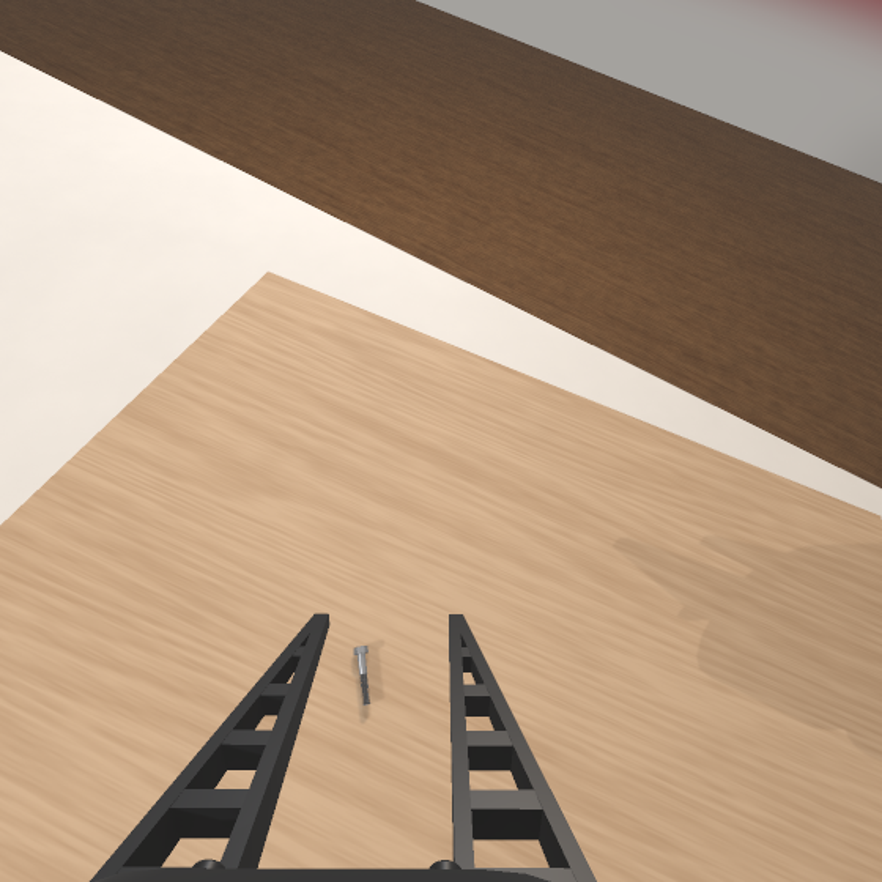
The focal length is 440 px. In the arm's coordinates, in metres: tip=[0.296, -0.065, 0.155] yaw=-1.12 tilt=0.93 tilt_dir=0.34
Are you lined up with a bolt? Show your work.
Bolt: pixel (363, 671)
Spot straight below the gripper: (378, 657)
Error right in the picture ~ -0.007 m
Error up in the picture ~ -0.007 m
Picture right, in the arm's axes = (cos(yaw), sin(yaw)) = (cos(-1.12), sin(-1.12)) = (0.436, -0.900)
Picture up, in the arm's axes = (-sin(yaw), cos(yaw)) = (0.900, 0.436)
Move = error right * picture right + error up * picture up = -0.007 * (0.436, -0.900) + (-0.007) * (0.900, 0.436) = (-0.009, 0.003) m
New position = tip + move = (0.296, -0.065) + (-0.009, 0.003) = (0.287, -0.062) m
Length of the move = sqrt((-0.009)**2 + 0.003**2) = 0.009 m
Lined up (within 0.02 m)? 0.009 < 0.02, so yes
